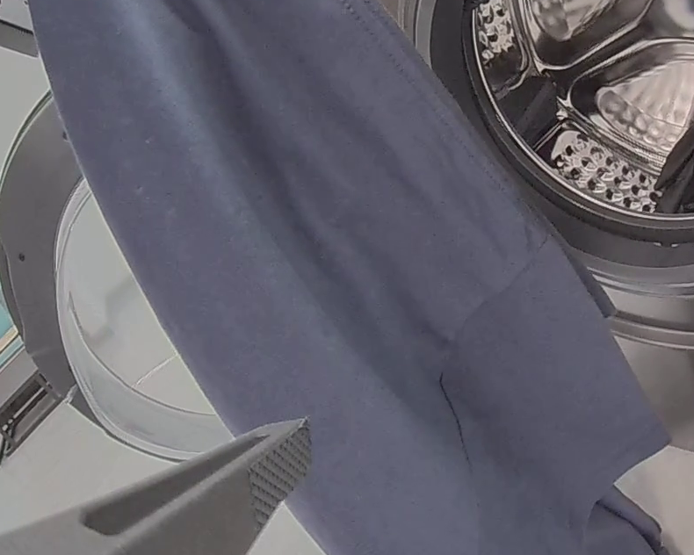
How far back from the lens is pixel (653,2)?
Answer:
37.0 cm
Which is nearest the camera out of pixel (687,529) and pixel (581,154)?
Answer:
pixel (687,529)
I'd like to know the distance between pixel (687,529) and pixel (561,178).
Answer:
42.6 cm
